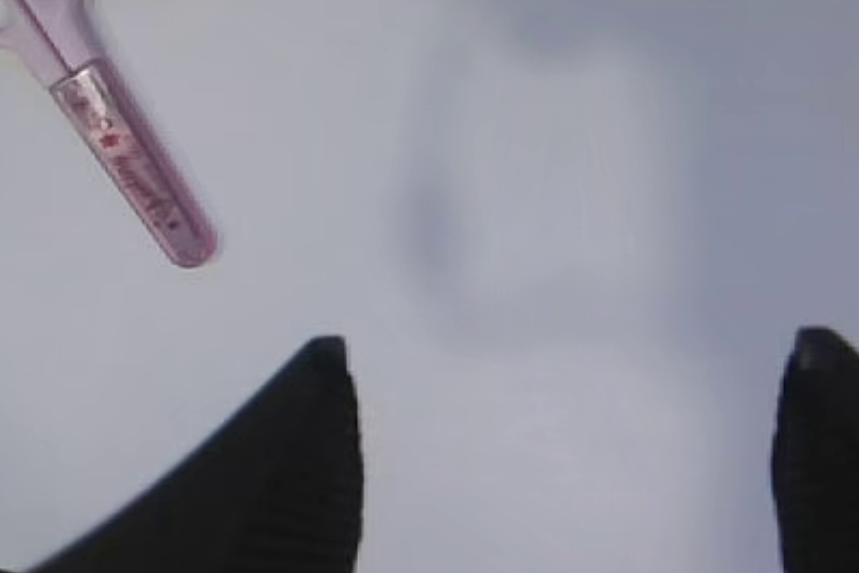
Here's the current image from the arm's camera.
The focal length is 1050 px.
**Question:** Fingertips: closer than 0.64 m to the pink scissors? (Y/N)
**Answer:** Y

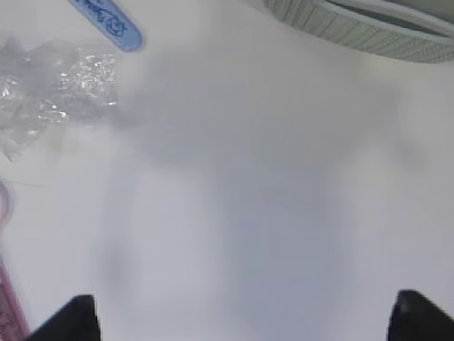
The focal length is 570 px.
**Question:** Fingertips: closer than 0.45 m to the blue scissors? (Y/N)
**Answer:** Y

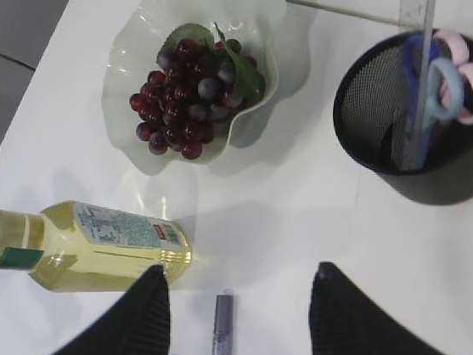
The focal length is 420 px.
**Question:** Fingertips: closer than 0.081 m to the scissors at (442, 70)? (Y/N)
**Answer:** N

